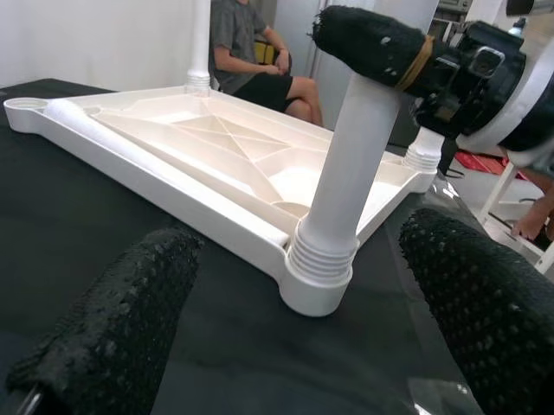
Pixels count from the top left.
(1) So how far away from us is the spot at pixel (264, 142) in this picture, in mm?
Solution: 535
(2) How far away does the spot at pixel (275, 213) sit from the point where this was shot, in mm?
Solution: 330
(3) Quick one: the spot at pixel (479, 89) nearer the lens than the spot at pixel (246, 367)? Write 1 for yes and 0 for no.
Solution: 1
